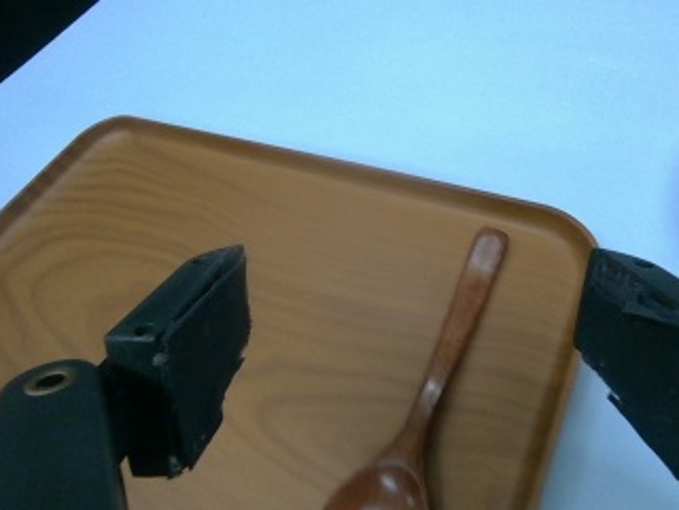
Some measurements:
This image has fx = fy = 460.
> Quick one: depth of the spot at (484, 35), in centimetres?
33.2
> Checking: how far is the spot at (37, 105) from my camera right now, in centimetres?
45.3
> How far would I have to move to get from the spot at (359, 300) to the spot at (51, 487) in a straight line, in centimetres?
18.8
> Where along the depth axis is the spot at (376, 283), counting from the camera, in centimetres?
23.5
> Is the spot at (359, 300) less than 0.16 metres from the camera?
no
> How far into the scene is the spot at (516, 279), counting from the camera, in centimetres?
21.4
